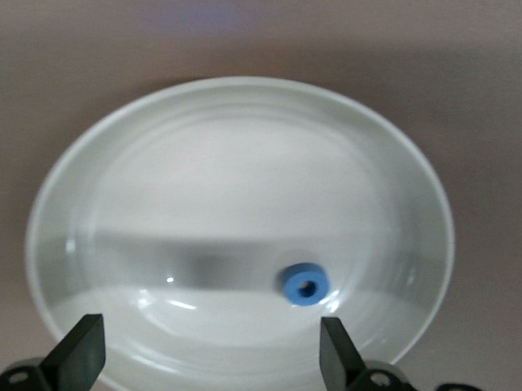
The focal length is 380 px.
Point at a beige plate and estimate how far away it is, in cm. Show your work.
Location: (218, 141)
Edges: (25, 248), (453, 248)
Size in pixels = 453 - 25 = 428 px
Real size ~ 19.1 cm
Distance = focal length * real size / size in pixels = 380 * 19.1 / 428 = 17.0 cm
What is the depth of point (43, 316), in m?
0.179
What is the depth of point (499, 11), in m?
0.148
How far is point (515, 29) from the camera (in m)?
0.151
